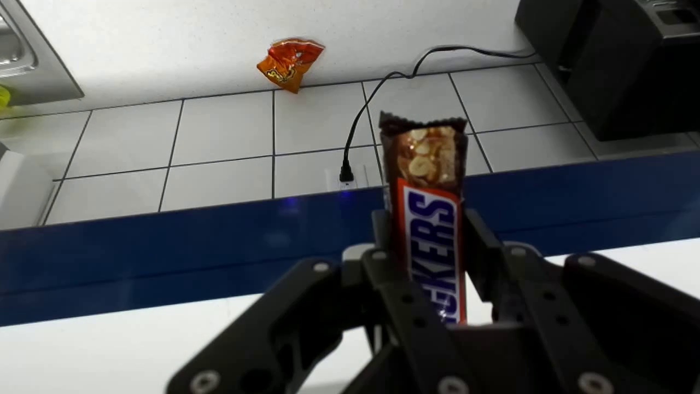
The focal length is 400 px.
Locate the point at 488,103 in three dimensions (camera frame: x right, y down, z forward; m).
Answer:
(0.291, -0.192, 0.864)

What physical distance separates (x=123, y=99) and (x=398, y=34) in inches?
24.24

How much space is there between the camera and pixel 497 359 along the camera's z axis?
0.09 meters

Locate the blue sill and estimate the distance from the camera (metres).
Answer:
[136,264], 0.262 metres

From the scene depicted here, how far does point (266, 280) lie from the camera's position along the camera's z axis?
252 mm

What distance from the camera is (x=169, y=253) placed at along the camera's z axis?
26.6 centimetres

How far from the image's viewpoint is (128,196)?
2.400 feet

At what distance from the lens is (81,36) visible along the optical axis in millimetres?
758

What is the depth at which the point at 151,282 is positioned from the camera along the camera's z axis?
0.25m

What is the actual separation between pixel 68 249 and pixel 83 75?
2.353 ft

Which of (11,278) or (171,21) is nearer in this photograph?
(11,278)

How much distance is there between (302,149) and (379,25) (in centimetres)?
29.8

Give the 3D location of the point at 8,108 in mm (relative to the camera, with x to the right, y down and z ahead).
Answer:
(-744, -181, 861)

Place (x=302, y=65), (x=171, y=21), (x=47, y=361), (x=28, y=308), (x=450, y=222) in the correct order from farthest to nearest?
1. (x=302, y=65)
2. (x=171, y=21)
3. (x=47, y=361)
4. (x=28, y=308)
5. (x=450, y=222)

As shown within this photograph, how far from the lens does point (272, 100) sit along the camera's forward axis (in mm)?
886

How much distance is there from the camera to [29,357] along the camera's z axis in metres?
0.27

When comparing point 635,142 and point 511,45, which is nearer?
point 635,142

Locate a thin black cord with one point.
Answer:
(460, 48)

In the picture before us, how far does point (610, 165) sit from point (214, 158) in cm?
67.5
